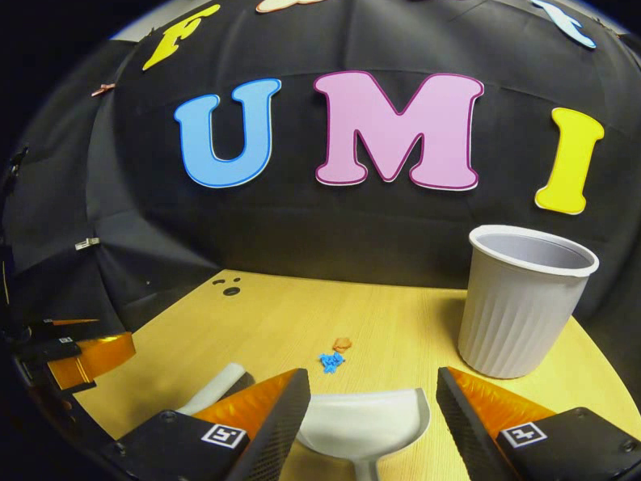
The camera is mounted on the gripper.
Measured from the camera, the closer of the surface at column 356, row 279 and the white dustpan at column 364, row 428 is the white dustpan at column 364, row 428.
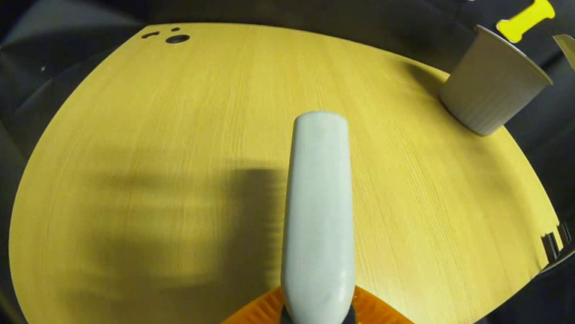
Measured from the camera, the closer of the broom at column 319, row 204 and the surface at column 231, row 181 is the broom at column 319, row 204.
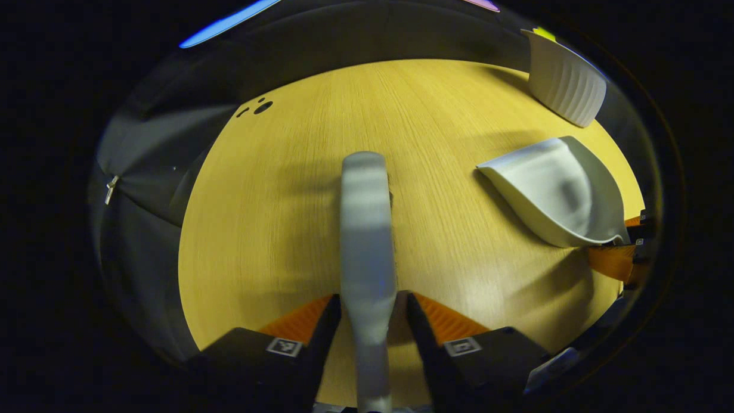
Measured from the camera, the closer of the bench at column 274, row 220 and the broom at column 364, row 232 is the broom.
